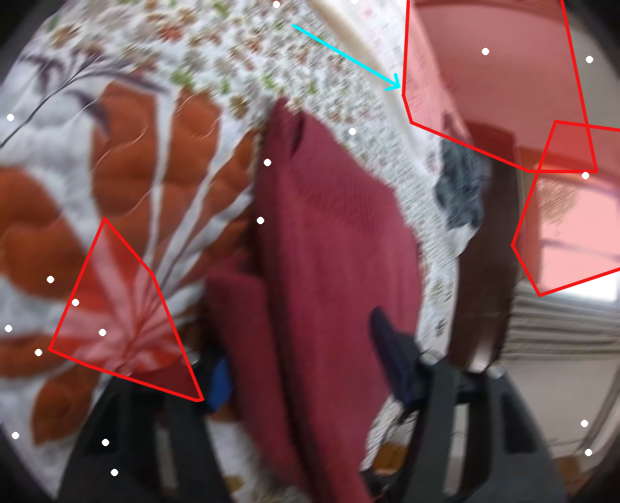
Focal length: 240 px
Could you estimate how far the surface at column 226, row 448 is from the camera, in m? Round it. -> That's 0.09 m.
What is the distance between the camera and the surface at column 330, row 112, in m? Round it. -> Approximately 0.17 m.
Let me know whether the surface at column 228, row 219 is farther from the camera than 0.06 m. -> Yes.
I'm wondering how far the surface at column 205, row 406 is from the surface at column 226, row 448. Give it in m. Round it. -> 0.06 m or so.
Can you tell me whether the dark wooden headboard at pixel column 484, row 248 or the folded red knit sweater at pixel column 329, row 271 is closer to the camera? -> The folded red knit sweater is closer to the camera.
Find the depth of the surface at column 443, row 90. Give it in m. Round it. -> Looks like 0.85 m.
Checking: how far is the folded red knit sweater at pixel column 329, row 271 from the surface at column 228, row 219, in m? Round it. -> Around 0.06 m.
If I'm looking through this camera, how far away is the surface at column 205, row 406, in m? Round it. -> I'd estimate 0.06 m.
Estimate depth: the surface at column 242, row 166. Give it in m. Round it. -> Estimated at 0.10 m.
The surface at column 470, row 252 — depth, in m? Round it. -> Close to 1.23 m.
